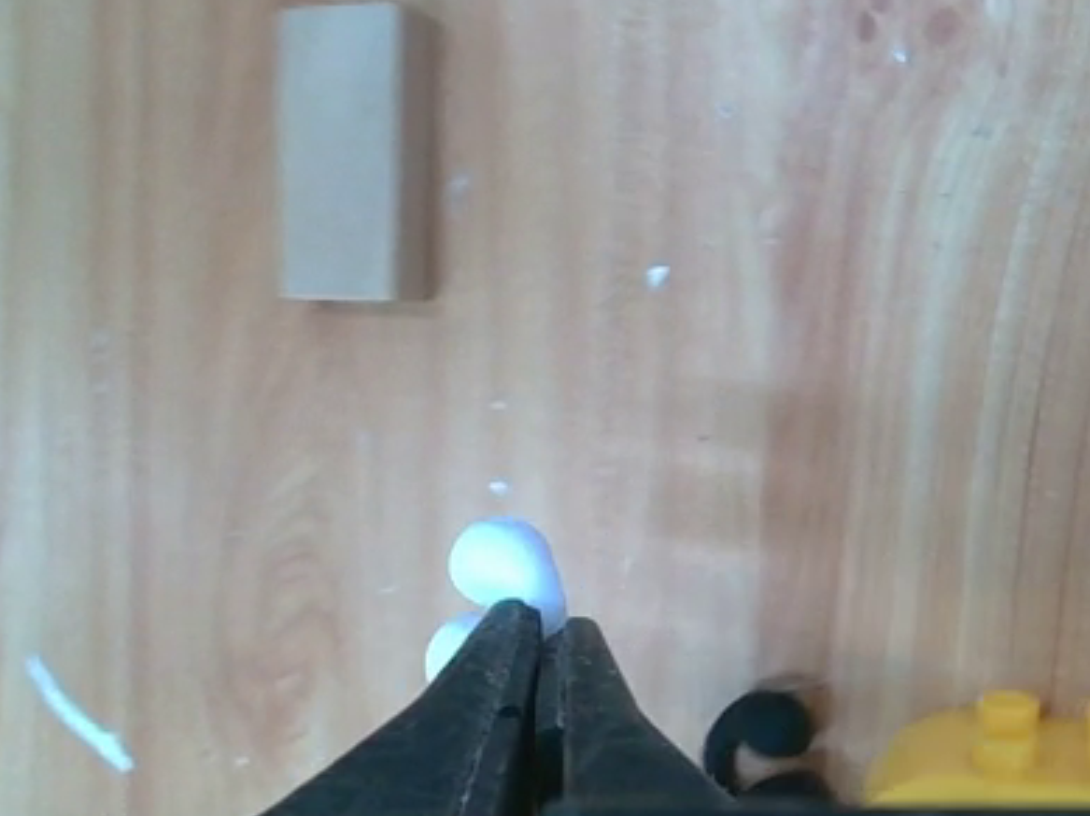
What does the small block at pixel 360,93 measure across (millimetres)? That'd be about 26 millimetres.
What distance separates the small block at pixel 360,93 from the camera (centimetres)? Estimated at 20 centimetres.
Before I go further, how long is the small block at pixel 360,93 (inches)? Estimated 2 inches.
